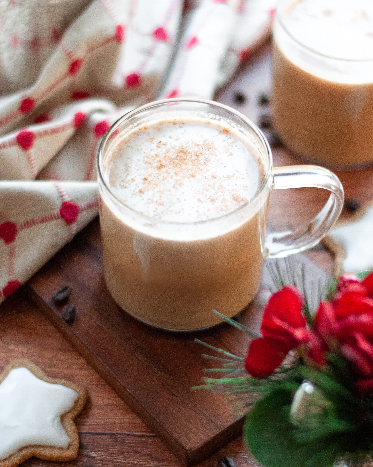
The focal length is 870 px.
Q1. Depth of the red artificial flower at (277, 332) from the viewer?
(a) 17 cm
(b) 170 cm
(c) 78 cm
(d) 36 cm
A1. d

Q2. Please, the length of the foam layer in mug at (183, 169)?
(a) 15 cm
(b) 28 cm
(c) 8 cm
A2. c

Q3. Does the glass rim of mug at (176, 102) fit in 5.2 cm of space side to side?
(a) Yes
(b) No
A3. b

